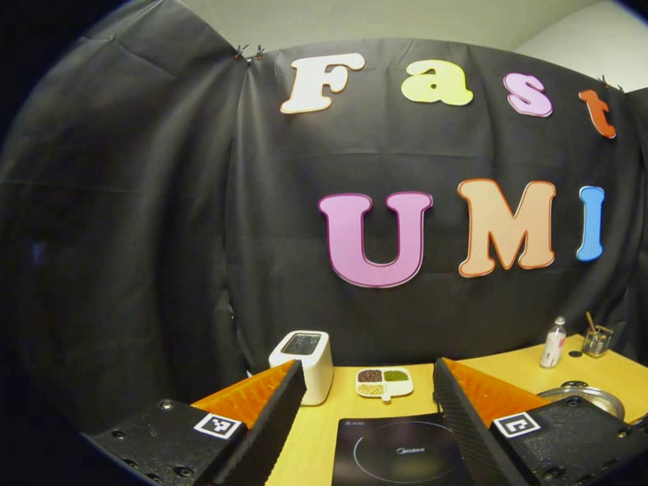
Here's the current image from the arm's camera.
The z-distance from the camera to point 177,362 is 56.5 cm.
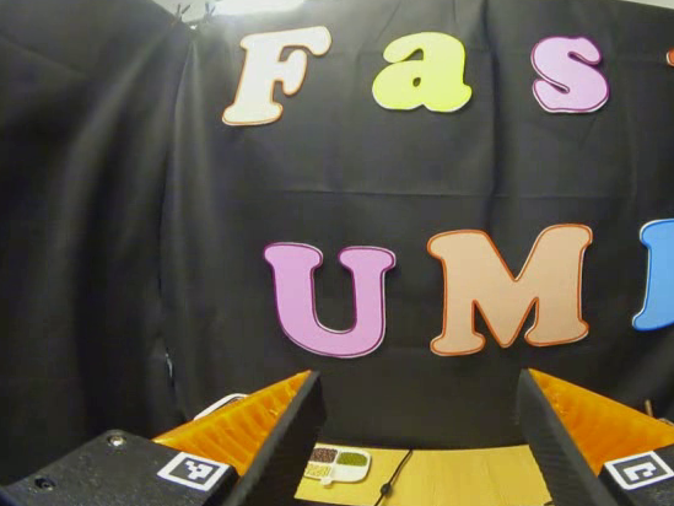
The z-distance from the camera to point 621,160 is 63.8 cm.
